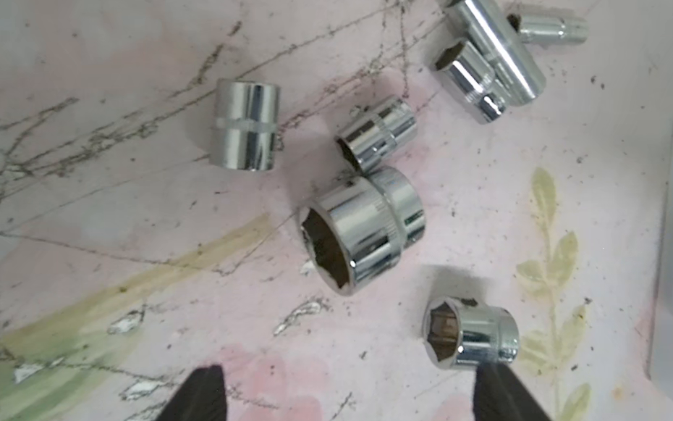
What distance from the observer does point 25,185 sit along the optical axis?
5.64 inches

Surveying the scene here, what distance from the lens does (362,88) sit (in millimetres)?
174

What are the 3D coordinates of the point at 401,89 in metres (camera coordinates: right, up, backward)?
(0.025, 0.044, -0.179)

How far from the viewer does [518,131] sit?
0.202 meters

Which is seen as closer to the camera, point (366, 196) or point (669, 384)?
point (366, 196)

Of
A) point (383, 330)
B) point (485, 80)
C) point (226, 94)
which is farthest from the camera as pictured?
point (383, 330)

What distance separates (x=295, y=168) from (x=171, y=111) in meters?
0.045

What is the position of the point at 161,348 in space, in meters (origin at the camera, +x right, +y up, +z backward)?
(-0.056, -0.039, -0.167)

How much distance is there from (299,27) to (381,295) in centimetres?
9.8

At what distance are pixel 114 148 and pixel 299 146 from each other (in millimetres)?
58

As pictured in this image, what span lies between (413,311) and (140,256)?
4.06 inches

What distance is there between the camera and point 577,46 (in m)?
0.206

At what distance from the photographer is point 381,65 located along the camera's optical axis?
17.4 cm

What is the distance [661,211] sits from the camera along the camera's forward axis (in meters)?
0.242

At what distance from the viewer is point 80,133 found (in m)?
0.145

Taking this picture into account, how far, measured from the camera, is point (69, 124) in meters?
0.143

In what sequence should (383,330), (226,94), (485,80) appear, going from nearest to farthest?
1. (226,94)
2. (485,80)
3. (383,330)

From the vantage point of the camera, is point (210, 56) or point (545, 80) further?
point (545, 80)

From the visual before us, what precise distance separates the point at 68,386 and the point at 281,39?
0.119 metres

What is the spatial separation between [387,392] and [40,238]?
13.2 cm

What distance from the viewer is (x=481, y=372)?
0.325ft

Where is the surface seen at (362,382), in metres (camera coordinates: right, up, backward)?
(0.010, -0.058, -0.197)

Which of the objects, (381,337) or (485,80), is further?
(381,337)
